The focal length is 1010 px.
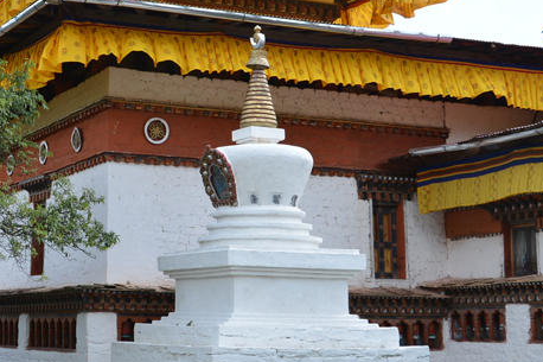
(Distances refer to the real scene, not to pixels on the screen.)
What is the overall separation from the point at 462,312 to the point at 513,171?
175 centimetres

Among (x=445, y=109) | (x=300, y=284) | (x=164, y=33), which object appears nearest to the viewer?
(x=300, y=284)

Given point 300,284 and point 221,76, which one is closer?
point 300,284

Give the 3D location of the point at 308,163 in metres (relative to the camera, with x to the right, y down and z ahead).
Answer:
(0.32, -0.16, 8.93)

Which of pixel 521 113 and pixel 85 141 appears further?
pixel 521 113

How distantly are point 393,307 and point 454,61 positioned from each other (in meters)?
2.97

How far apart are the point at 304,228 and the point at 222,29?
2875 mm

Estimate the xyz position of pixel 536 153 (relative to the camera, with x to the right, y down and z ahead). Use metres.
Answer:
(2.60, -0.28, 10.43)

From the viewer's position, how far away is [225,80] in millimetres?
11387

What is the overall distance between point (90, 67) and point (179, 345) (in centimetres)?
398

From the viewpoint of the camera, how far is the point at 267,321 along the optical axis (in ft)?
26.7

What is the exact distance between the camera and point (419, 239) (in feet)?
39.5

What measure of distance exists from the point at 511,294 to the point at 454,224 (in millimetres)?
1401

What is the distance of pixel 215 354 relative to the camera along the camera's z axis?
767cm

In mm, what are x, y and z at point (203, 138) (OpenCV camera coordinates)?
(-750, -470, 11120)

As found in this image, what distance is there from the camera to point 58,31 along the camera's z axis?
992 cm

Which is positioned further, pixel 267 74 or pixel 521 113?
pixel 521 113

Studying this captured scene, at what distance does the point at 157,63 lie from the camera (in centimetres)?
1060

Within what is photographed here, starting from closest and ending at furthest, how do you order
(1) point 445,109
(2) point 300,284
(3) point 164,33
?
(2) point 300,284 → (3) point 164,33 → (1) point 445,109

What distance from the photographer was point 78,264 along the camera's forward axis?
10.9 m

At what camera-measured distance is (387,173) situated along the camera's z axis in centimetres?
1204

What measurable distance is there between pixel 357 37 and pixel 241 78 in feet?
4.49

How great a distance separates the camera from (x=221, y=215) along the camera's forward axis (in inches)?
349
